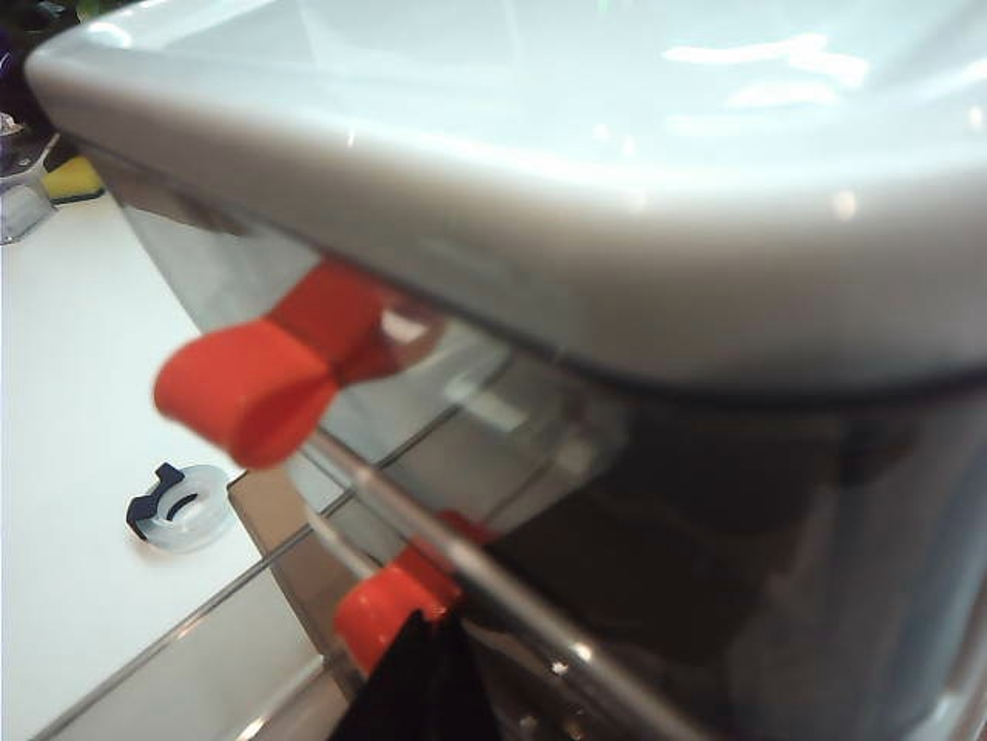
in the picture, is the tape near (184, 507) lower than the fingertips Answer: no
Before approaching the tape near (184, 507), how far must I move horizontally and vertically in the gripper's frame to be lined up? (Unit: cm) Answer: left 16.8 centimeters, down 18.2 centimeters
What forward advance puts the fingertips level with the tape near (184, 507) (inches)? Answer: 8.7 inches
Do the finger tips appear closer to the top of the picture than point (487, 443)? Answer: no
